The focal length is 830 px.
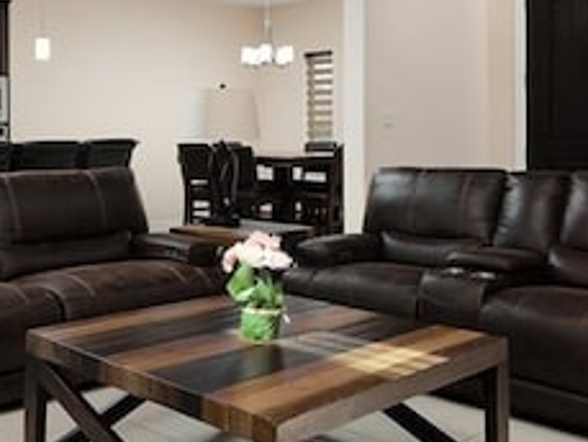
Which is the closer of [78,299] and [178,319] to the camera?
[178,319]

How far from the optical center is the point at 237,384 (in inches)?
88.2

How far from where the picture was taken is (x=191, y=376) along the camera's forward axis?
228cm

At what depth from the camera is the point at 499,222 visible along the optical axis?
4.27 m

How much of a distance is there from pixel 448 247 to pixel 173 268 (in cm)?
136

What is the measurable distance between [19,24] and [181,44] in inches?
83.8

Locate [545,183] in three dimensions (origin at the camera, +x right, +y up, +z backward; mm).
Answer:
(1192, 196, -4182)

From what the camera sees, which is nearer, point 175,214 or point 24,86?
point 24,86

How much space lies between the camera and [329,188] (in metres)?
7.57

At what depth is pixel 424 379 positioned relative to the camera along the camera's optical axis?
2452 mm

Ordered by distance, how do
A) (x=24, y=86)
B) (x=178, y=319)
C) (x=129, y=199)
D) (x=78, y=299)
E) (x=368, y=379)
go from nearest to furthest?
(x=368, y=379)
(x=178, y=319)
(x=78, y=299)
(x=129, y=199)
(x=24, y=86)

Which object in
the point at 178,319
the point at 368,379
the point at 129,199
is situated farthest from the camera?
the point at 129,199

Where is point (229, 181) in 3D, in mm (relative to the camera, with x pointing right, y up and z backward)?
(-506, 310, -6242)

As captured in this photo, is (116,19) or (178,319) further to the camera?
(116,19)

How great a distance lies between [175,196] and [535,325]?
652 cm

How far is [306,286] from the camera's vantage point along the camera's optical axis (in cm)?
415

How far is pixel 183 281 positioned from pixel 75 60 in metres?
5.09

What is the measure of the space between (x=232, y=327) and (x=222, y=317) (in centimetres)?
13

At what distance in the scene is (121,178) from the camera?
4541 mm

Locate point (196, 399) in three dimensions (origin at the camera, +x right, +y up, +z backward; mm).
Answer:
(-258, -449, -2144)

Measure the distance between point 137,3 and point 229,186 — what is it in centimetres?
362

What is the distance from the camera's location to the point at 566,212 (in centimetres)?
406

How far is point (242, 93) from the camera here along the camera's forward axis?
498 cm
